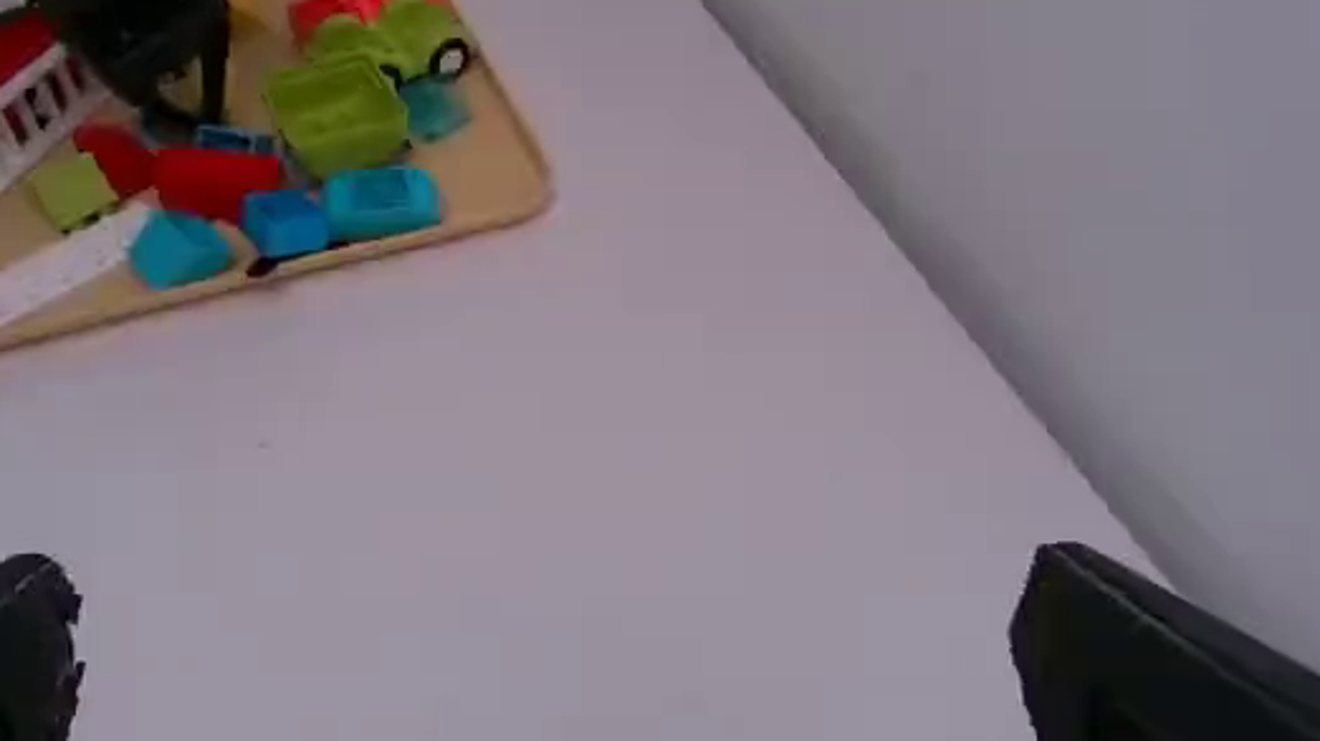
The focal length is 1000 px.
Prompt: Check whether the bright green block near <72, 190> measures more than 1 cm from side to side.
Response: Yes.

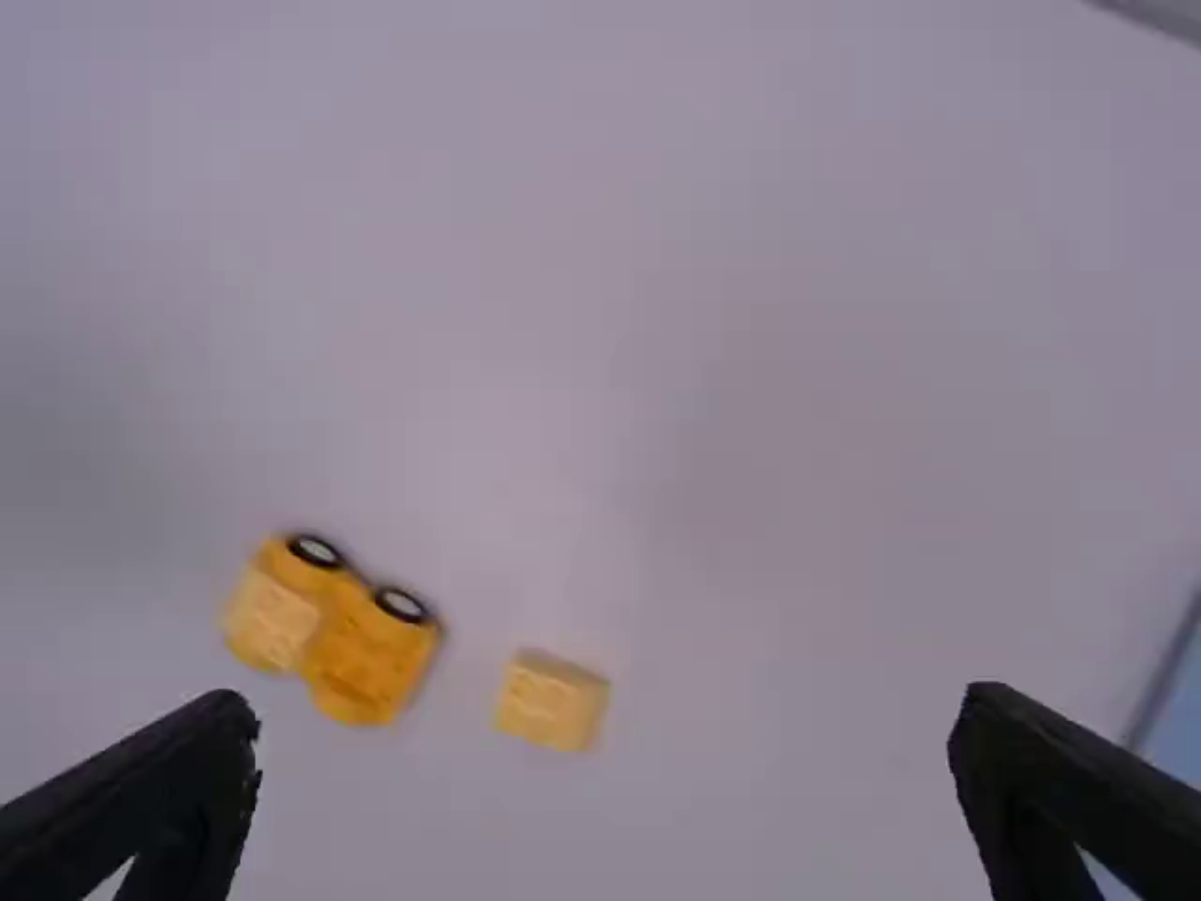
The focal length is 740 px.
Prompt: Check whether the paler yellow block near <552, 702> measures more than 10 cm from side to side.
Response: No.

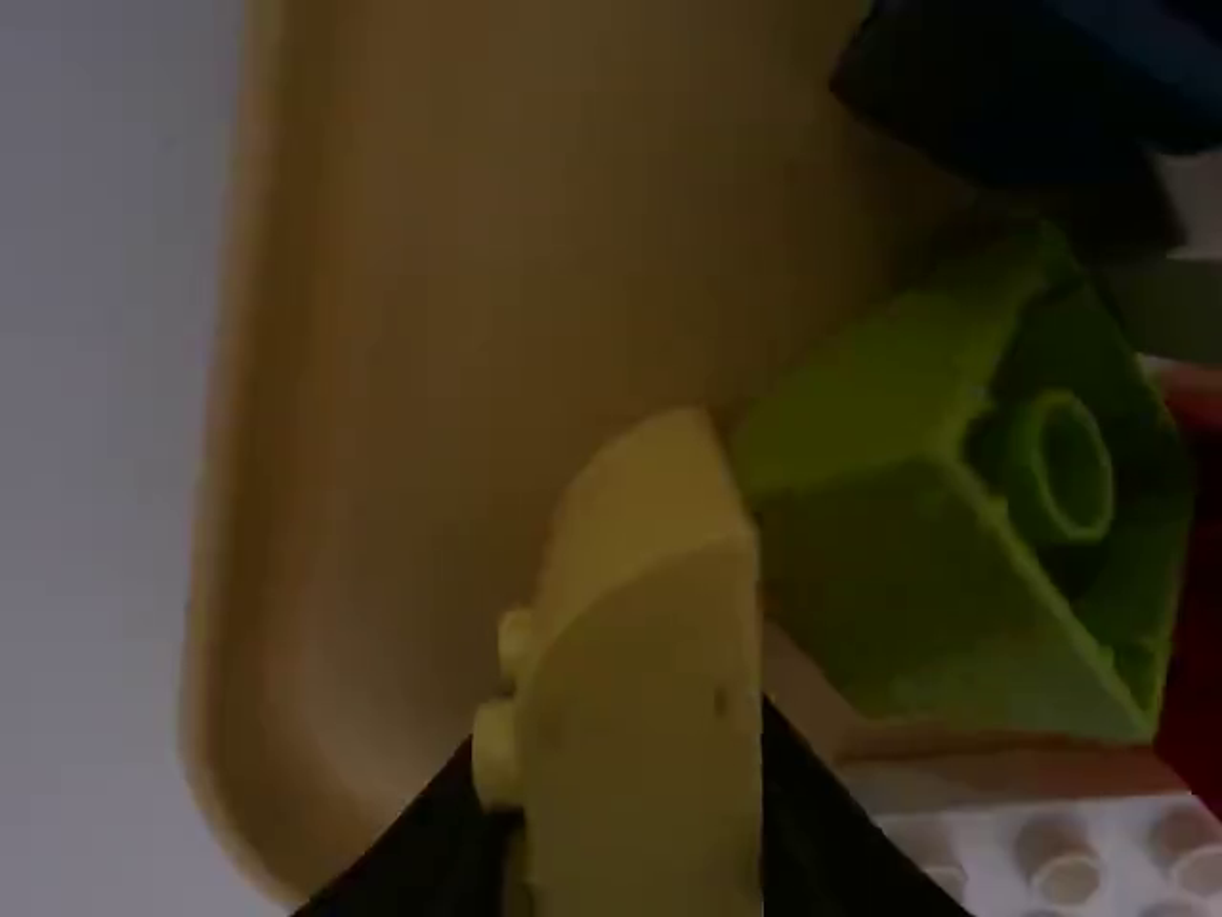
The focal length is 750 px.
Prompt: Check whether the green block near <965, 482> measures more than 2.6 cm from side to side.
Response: Yes.

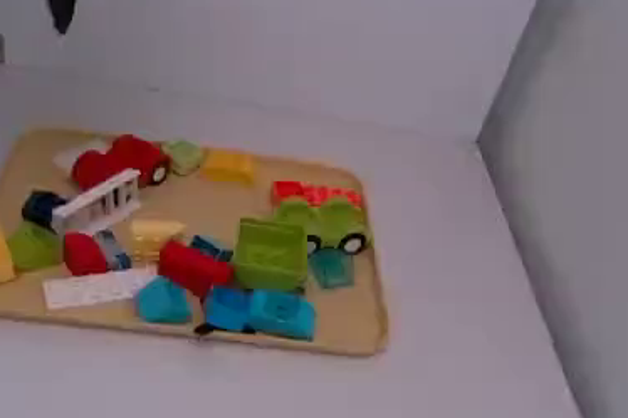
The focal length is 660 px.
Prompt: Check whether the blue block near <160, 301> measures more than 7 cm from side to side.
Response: No.

